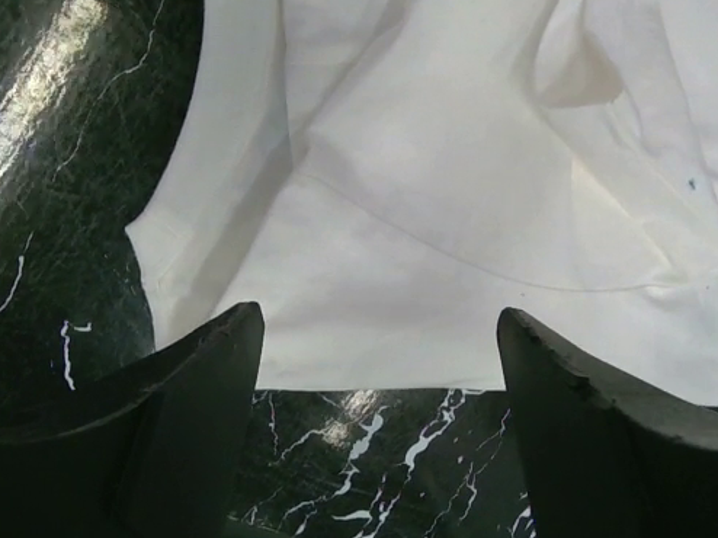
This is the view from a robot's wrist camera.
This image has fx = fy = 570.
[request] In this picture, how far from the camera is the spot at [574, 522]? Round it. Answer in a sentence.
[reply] Measured from the camera, the spot at [574, 522] is 9 cm away.
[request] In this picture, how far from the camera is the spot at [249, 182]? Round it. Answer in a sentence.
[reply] Measured from the camera, the spot at [249, 182] is 24 cm away.
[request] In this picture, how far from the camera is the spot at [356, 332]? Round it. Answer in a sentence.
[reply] Measured from the camera, the spot at [356, 332] is 25 cm away.
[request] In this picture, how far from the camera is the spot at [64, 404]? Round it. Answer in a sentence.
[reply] Measured from the camera, the spot at [64, 404] is 8 cm away.
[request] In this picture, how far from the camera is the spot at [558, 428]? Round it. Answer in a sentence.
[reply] Measured from the camera, the spot at [558, 428] is 10 cm away.
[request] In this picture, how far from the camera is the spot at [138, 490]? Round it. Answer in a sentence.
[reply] Measured from the camera, the spot at [138, 490] is 8 cm away.
